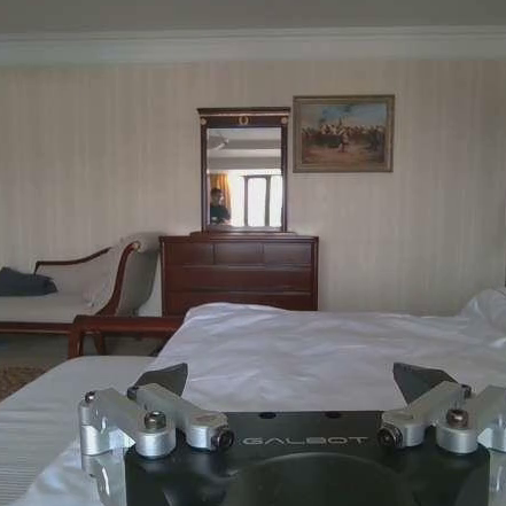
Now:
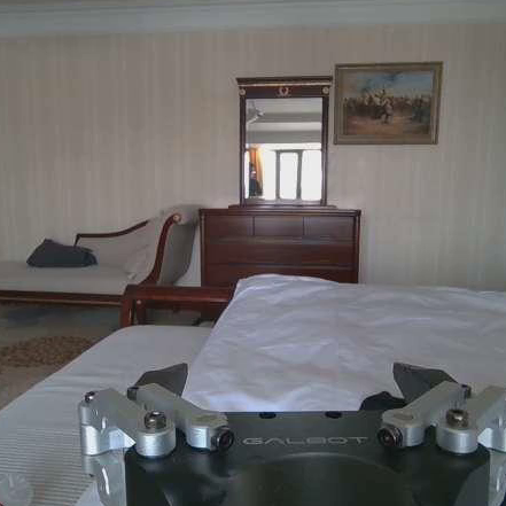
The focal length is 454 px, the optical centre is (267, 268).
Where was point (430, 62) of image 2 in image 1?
[383, 94]
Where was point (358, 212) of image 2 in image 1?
[316, 239]
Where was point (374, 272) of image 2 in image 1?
[333, 297]
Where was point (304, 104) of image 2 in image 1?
[264, 134]
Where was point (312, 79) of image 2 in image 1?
[271, 110]
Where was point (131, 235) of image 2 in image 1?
[92, 263]
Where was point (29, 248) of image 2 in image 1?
out of view
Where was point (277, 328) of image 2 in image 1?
[210, 359]
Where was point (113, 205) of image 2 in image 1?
[74, 233]
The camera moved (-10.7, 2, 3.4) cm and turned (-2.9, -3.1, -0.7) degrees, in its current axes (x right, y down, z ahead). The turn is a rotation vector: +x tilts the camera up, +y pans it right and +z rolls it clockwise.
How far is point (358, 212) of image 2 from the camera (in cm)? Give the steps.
Match in image 1: (316, 239)
Lens distortion: small
With the camera's turn undone = (316, 239) rotated by (2.9, 3.1, 0.7) degrees = (342, 216)
Parallax in x = 342 - 358 = -16 px
Pixels from centre = 342 - 267 = 75 px
Depth = (focal length * move right - pixels from centre * move ahead) / parallax = (454 * (-10.7) - 75 * 3.4) / (-16) = (-4857.8 - 255) / (-16) = -5112.8 / (-16) = 319.6 cm
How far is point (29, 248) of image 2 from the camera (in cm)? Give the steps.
Match in image 1: out of view, so can't triangulate
Depth by eye ≈ 394.9 cm
